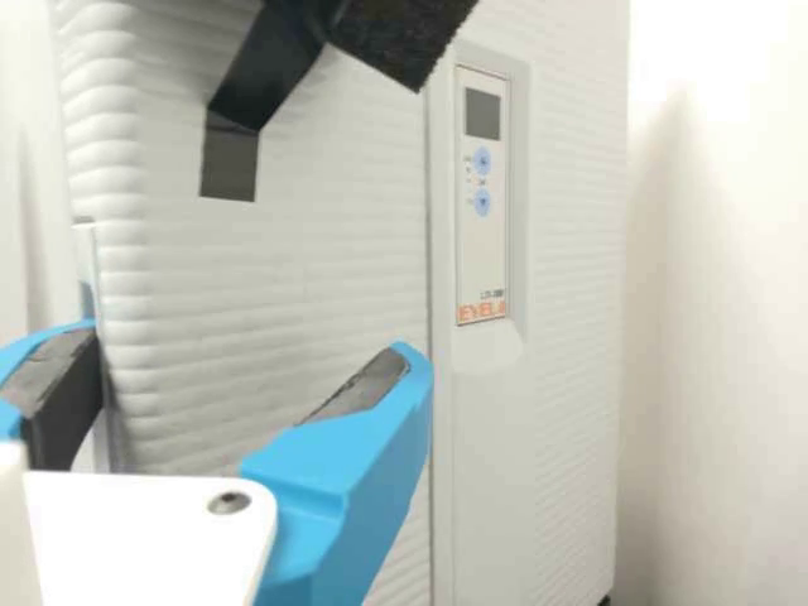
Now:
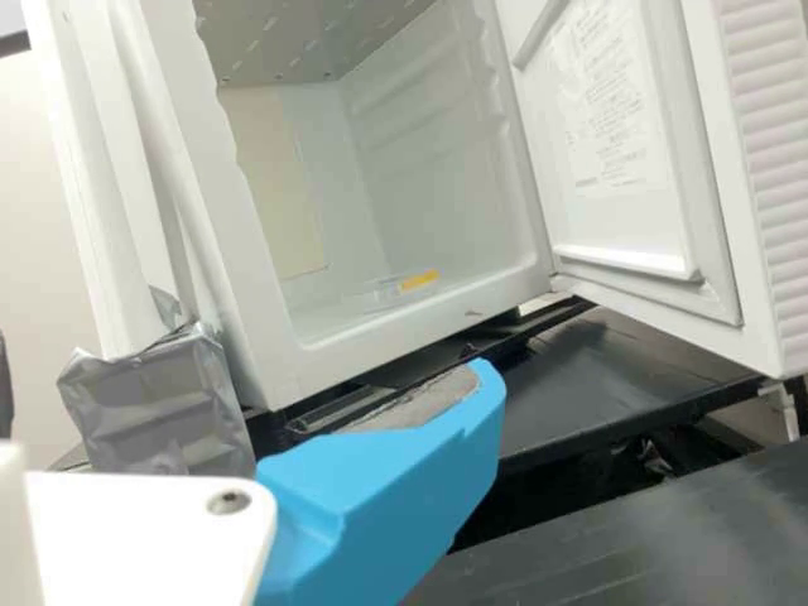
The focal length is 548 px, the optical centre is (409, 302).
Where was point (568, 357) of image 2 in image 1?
out of view
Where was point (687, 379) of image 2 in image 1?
out of view
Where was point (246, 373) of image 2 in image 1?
out of view
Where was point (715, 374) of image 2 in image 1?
out of view
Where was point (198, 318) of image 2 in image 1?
out of view
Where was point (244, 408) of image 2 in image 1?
out of view
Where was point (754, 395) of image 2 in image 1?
out of view
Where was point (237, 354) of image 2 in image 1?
out of view
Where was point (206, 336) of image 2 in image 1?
out of view
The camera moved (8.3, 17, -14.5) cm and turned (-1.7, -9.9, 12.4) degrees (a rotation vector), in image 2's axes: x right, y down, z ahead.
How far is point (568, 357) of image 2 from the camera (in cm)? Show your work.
Same point in image 1: out of view, so can't triangulate
Estimated depth ≈ 41.7 cm
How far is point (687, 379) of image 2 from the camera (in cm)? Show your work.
Same point in image 1: out of view, so can't triangulate
Estimated depth ≈ 33.5 cm
